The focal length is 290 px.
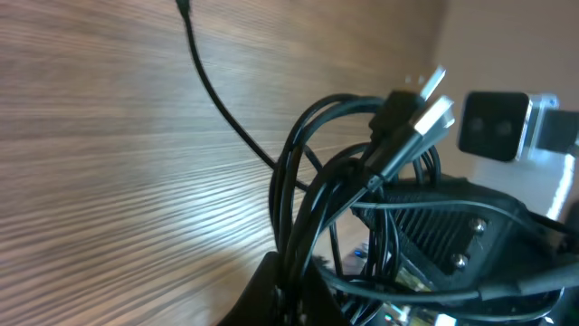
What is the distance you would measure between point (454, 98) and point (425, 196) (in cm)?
67.7

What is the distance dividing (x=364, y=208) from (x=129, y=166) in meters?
0.180

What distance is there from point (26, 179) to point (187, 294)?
19.7cm

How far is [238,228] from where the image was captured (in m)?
0.347

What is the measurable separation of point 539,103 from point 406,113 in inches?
4.35

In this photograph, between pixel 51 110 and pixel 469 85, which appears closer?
pixel 51 110

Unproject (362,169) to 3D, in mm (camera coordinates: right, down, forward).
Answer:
(26, 2, 106)

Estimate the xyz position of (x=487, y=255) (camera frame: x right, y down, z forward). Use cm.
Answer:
(10.5, 4.9, 15.4)

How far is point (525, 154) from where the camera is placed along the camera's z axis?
0.169 meters

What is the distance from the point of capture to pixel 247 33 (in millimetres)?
273

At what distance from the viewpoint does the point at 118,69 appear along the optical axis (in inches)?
7.79

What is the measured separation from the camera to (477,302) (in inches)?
6.00

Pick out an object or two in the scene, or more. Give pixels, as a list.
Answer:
- cables (317, 182)

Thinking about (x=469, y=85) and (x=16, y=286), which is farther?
(x=469, y=85)

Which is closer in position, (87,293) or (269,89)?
(87,293)

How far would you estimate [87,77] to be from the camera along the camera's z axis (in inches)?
7.31

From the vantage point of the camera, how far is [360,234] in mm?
706

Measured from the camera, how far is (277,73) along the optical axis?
1.045 ft
